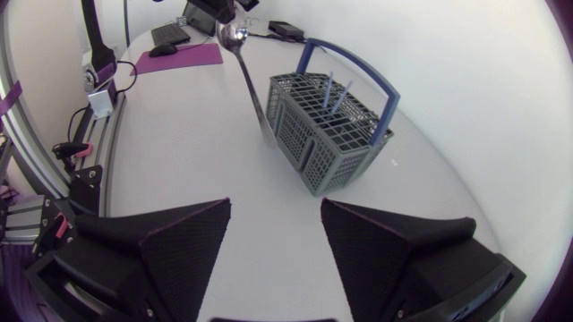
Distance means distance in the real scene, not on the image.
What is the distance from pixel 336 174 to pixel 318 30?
98.7cm

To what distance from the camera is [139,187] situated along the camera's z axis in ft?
0.963

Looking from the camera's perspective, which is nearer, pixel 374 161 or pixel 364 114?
pixel 364 114

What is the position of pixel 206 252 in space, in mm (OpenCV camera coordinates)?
(-31, 44, 76)

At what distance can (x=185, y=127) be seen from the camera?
413mm

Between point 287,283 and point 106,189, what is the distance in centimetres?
33.6

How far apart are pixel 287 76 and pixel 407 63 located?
1.738 ft

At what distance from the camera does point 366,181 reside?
39.7cm

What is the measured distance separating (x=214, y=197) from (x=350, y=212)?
0.904 ft

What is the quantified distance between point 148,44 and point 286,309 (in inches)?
44.75

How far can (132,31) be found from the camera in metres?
1.799

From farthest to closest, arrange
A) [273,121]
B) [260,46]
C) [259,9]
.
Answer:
1. [259,9]
2. [260,46]
3. [273,121]

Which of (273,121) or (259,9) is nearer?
(273,121)

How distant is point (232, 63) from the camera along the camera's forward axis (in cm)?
67.3

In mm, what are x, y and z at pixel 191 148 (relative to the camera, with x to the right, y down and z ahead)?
(-171, -4, 375)

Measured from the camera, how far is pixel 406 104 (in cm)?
64.4

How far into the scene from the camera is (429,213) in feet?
1.175

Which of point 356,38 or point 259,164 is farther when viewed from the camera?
point 356,38

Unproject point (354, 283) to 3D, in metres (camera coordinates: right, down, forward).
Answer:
(0.033, 0.058, 0.070)

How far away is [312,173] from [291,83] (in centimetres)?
17.2

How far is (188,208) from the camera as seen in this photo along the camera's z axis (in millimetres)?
76

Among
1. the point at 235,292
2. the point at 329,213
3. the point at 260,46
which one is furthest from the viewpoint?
the point at 260,46

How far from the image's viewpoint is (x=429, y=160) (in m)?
0.493
